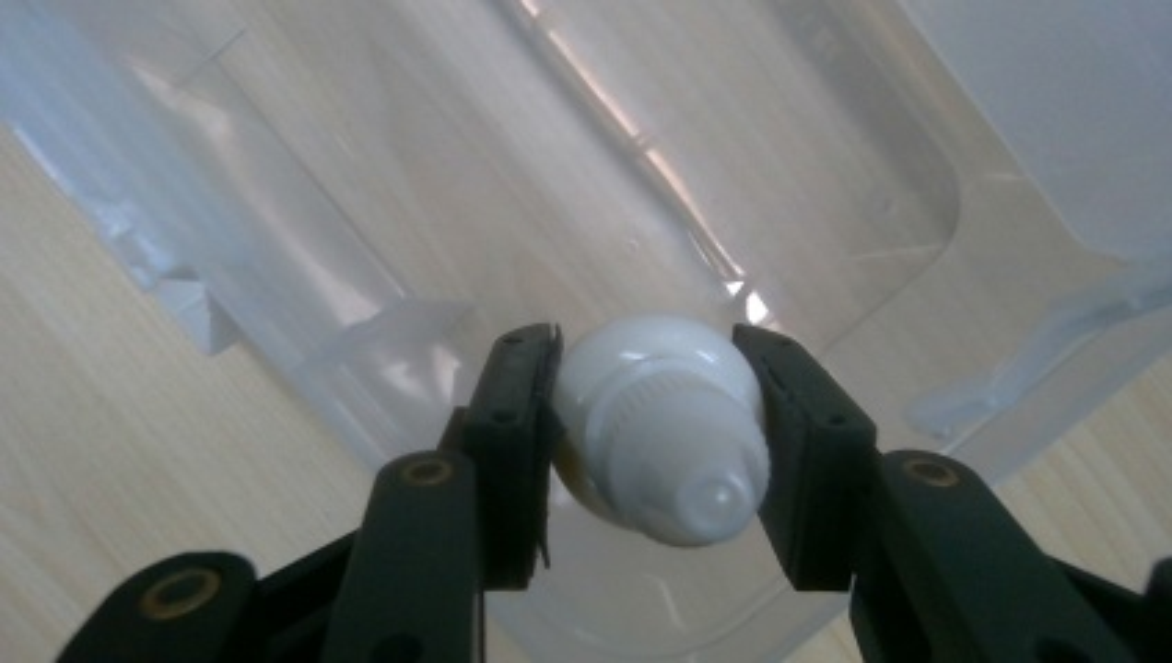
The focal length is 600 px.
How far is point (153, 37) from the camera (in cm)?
20.0
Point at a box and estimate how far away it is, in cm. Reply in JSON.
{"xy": [344, 178], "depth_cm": 20.6}
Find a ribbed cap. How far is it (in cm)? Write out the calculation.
Position in the image: (664, 443)
Endpoints: (596, 412), (755, 501)
Apparent span = √((755 - 596)² + (501 - 412)²) = 182 px
Actual span ≈ 2.2 cm
Depth = focal length · actual span / apparent span = 600 · 2.2 / 182 = 7.3 cm
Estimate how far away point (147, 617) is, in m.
0.051
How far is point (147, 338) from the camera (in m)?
0.208
